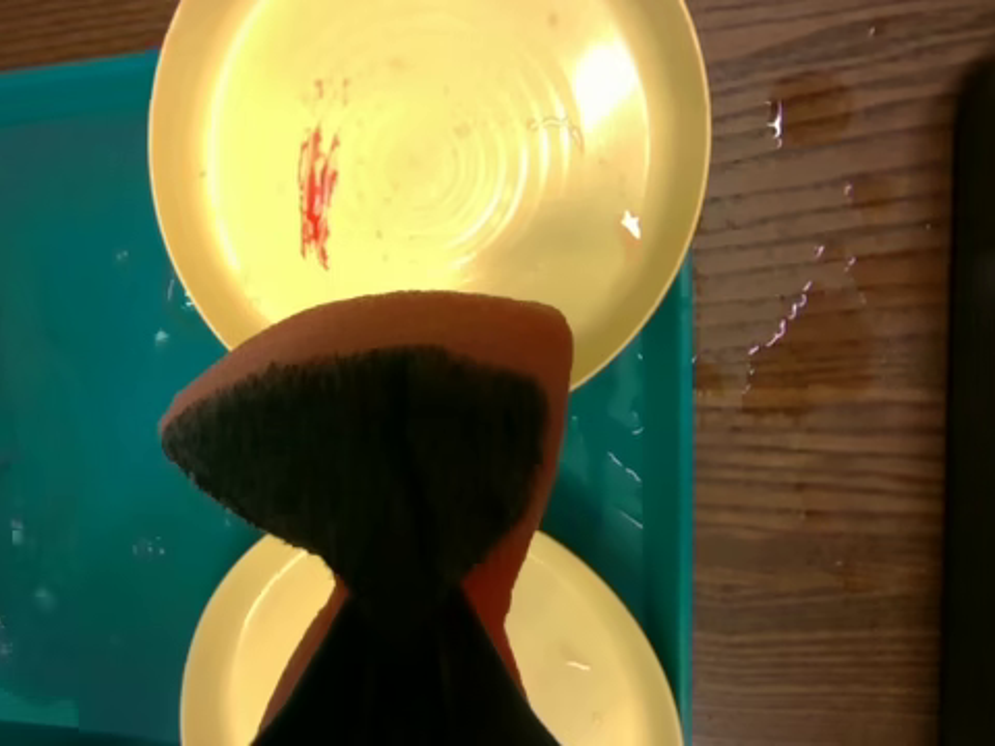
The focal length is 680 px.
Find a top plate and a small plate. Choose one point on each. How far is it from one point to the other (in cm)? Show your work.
Top plate: pixel (407, 144), depth ≈ 23.8 cm
Small plate: pixel (591, 674), depth ≈ 24.5 cm
Difference in the image plane ≈ 20.3 cm
Depth difference = 24.5 − 23.8 = 0.7 cm
Straight-line distance = √(difference in the image plane² + depth difference²) = √(20.3² + 0.7²) = 20.3 cm
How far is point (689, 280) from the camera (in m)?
0.222
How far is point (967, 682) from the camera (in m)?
0.229
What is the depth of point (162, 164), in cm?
23.8
